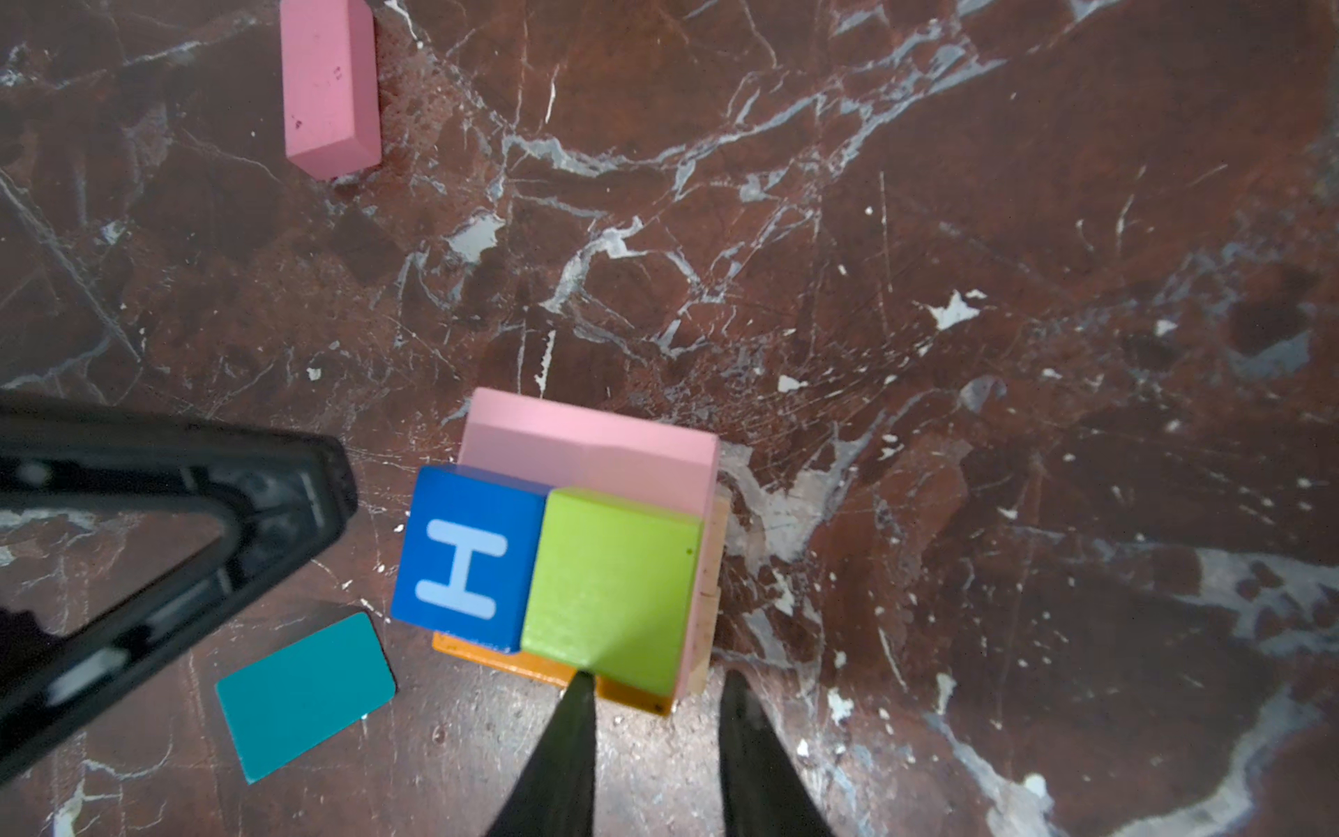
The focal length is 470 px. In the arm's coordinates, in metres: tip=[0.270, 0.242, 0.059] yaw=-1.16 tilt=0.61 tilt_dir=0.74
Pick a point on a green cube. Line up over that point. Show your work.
Green cube: at (612, 579)
Where the gripper would land: (648, 690)
Error right in the image ≈ -0.006 m
Error up in the image ≈ 0.022 m
Image right, in the arm's axes = (cos(yaw), sin(yaw)) = (cos(-1.16), sin(-1.16)) = (0.399, -0.917)
Image up, in the arm's axes = (-sin(yaw), cos(yaw)) = (0.917, 0.399)
Move = error right × image right + error up × image up = -0.006 × (0.399, -0.917) + 0.022 × (0.917, 0.399) = (0.018, 0.014) m
New position = tip + move = (0.270, 0.242) + (0.018, 0.014) = (0.288, 0.256) m
Length of the move = √(0.018² + 0.014²) = 0.023 m
Lined up before moving (within 0.02 m)? 0.023 ≥ 0.02, so no
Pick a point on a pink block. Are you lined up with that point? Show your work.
Pink block: at (593, 441)
Where the gripper would land: (648, 690)
Error right in the image ≈ -0.015 m
Error up in the image ≈ 0.047 m
Image right, in the arm's axes = (cos(yaw), sin(yaw)) = (cos(-1.16), sin(-1.16)) = (0.399, -0.917)
Image up, in the arm's axes = (-sin(yaw), cos(yaw)) = (0.917, 0.399)
Move = error right × image right + error up × image up = -0.015 × (0.399, -0.917) + 0.047 × (0.917, 0.399) = (0.037, 0.033) m
New position = tip + move = (0.270, 0.242) + (0.037, 0.033) = (0.307, 0.275) m
Length of the move = √(0.037² + 0.033²) = 0.050 m
Lined up (within 0.02 m)? 0.050 ≥ 0.02, so no
